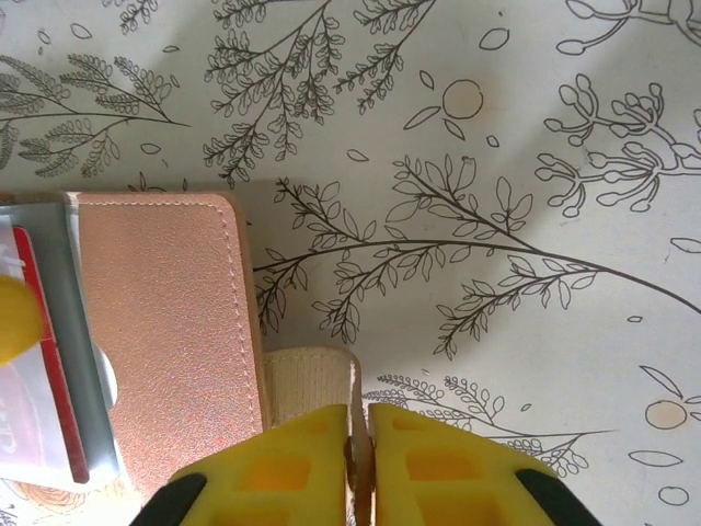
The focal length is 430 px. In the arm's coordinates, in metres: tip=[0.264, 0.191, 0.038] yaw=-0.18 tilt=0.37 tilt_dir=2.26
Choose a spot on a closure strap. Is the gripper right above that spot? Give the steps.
Closure strap: pixel (312, 384)
Going straight down, the gripper lands at: (385, 371)
Gap right in the picture ≈ -0.021 m
Gap up in the picture ≈ -0.005 m
Picture right, in the arm's axes = (cos(yaw), sin(yaw)) = (cos(-0.18), sin(-0.18)) = (0.984, -0.179)
Picture up, in the arm's axes = (-sin(yaw), cos(yaw)) = (0.179, 0.984)
Move = gap right × picture right + gap up × picture up = -0.021 × (0.984, -0.179) + (-0.005) × (0.179, 0.984) = (-0.022, -0.001) m
Target = tip + move = (0.264, 0.191) + (-0.022, -0.001) = (0.242, 0.190) m
Distance to move = √((-0.022)² + (-0.001)²) = 0.022 m
Lined up (within 0.02 m)? 0.022 ≥ 0.02, so no
